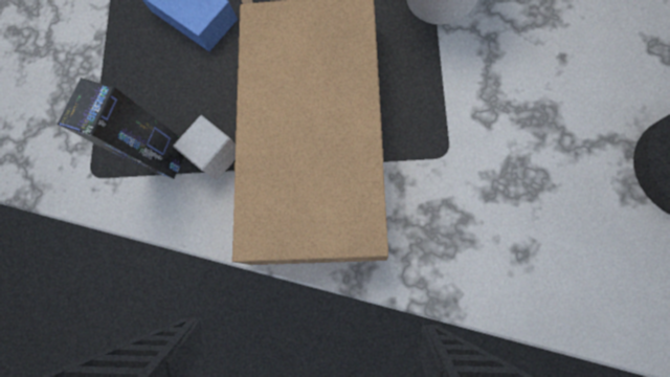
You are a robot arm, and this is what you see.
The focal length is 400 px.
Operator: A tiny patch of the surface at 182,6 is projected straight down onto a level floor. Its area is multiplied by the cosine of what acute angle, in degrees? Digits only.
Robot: 0
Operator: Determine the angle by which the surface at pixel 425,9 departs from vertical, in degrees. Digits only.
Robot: 10
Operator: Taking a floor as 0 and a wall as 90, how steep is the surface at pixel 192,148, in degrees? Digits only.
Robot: 0
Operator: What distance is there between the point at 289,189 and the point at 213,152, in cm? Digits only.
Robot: 8
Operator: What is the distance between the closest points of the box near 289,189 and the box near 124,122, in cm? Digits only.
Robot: 6
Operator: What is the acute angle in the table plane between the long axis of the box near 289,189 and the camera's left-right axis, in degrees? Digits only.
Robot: 88
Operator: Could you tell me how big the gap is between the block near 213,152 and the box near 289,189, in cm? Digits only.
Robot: 1
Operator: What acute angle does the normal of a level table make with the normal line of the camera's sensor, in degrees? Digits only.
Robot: 15
